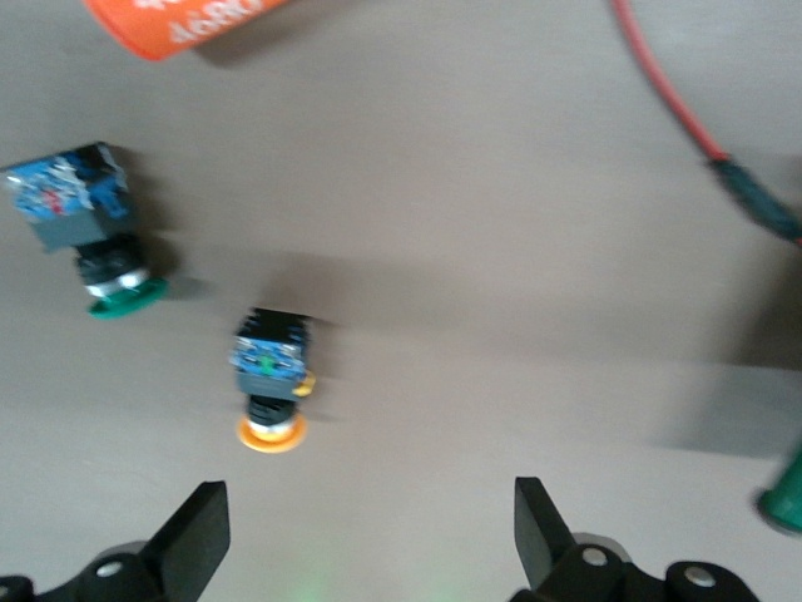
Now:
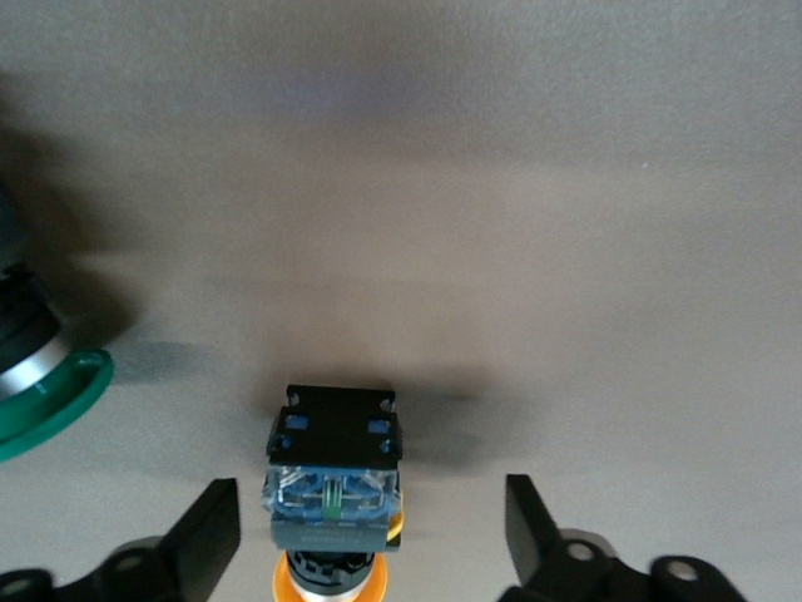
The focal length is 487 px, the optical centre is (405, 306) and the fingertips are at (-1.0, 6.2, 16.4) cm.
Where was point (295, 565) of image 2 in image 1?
[248, 407]
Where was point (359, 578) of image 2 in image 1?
[282, 416]
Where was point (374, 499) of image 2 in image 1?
[288, 363]
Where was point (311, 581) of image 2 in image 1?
[255, 415]
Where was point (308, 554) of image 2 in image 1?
[255, 398]
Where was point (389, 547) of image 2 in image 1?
[299, 399]
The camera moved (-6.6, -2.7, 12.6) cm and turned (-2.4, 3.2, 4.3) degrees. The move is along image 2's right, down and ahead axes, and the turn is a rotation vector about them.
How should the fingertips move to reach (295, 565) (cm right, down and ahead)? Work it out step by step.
In image 1: (248, 407)
Lens distortion: small
With the camera's turn undone = (248, 407) rotated by (2.4, -3.2, -4.3) degrees = (226, 400)
Disparity in y = 400 - 565 = -165 px
Pixels from centre = 400 - 306 = 94 px
Depth = (focal length * move down - pixels from centre * move ahead) / disparity = (487 * (-2.7) - 94 * 12.6) / (-165) = (-1314.9 - 1184.4) / (-165) = -2499.3 / (-165) = 15.1 cm
Right of the camera = (x - centre x) * depth / focal length = (295 - 405) * 15.1 / 487 = -3.4 cm
Down from the camera = (y - centre y) * depth / focal length = (565 - 306) * 15.1 / 487 = 8.0 cm
From the fingertips = (right, down, depth) - fingertips = (-3.4, 8.0, 15.1) - (-1.0, 6.2, 16.4) = (-2.4, 1.8, -1.3) cm
If I closed now, would that point be between the fingertips? maybe
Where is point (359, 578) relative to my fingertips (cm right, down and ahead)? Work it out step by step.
In image 1: (282, 416)
Lens distortion: small
With the camera's turn undone = (282, 416) rotated by (2.4, -3.2, -4.3) degrees = (262, 406)
Disparity in y = 406 - 578 = -172 px
Pixels from centre = 406 - 306 = 100 px
Depth = (focal length * move down - pixels from centre * move ahead) / disparity = (487 * (-2.7) - 100 * 12.6) / (-172) = (-1314.9 - 1260) / (-172) = -2574.9 / (-172) = 15.0 cm
Right of the camera = (x - centre x) * depth / focal length = (359 - 405) * 15.0 / 487 = -1.4 cm
Down from the camera = (y - centre y) * depth / focal length = (578 - 306) * 15.0 / 487 = 8.4 cm
From the fingertips = (right, down, depth) - fingertips = (-1.4, 8.4, 15.0) - (-1.0, 6.2, 16.4) = (-0.4, 2.2, -1.4) cm
If I closed now, would that point be between the fingertips? no
